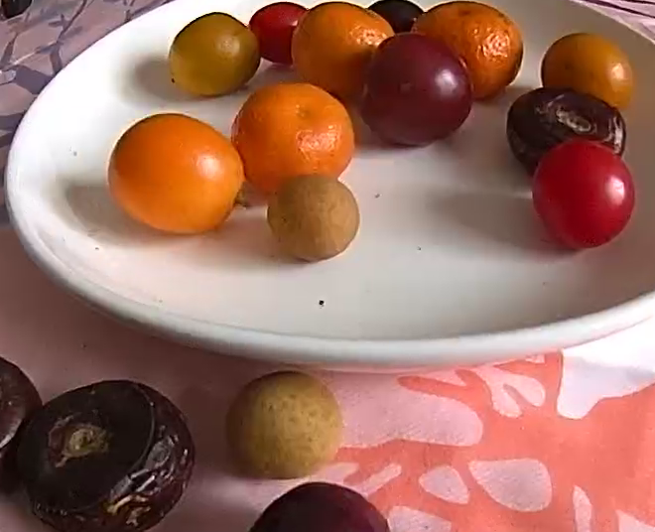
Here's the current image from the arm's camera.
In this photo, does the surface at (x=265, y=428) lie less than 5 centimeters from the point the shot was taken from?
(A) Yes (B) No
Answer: B
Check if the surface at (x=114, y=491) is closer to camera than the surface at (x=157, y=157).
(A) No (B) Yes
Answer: B
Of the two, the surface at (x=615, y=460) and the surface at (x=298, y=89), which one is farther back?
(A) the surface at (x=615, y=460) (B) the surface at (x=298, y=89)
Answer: B
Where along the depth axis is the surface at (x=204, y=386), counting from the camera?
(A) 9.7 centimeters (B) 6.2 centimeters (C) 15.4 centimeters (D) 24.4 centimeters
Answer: C
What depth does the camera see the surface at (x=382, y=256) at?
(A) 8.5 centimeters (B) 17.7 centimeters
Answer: B
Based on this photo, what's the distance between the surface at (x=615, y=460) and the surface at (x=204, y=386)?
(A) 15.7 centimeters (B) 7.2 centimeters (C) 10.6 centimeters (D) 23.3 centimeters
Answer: C
